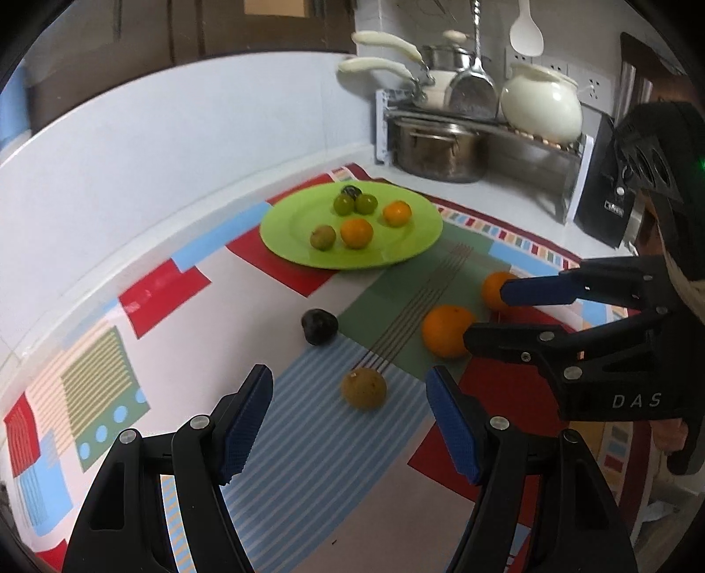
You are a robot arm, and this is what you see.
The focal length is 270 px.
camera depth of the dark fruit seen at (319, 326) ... 19.6 cm
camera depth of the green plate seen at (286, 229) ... 31.4 cm
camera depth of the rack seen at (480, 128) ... 34.9 cm
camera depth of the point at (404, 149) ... 45.8 cm
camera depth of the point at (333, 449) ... 14.9 cm
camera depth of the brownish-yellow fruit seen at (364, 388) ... 15.8 cm
